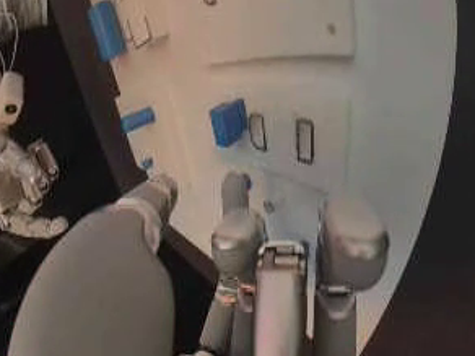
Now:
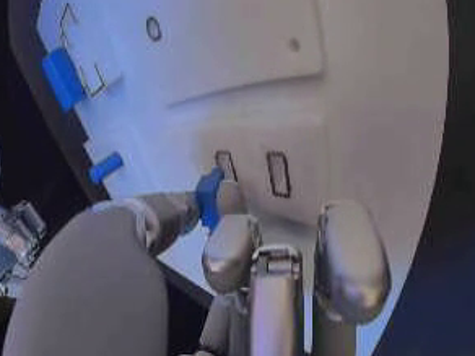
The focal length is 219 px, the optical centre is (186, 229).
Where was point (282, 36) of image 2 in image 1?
[322, 20]
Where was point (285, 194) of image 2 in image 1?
[308, 160]
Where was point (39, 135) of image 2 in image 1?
[68, 87]
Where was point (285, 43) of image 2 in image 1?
[324, 26]
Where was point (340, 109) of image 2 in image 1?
[364, 91]
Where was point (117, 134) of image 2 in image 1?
[154, 89]
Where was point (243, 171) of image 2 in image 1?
[272, 135]
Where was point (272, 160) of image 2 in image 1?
[300, 127]
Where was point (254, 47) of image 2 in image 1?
[297, 26]
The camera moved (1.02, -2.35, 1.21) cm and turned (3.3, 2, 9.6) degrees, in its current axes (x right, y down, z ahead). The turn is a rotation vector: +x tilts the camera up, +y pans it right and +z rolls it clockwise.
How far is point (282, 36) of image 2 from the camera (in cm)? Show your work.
Match in image 1: (322, 20)
Lens distortion: too large to triangulate
Depth by eye ≈ 7.0 cm
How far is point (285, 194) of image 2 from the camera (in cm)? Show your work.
Match in image 1: (308, 160)
Lens distortion: too large to triangulate
Depth by eye ≈ 11.7 cm
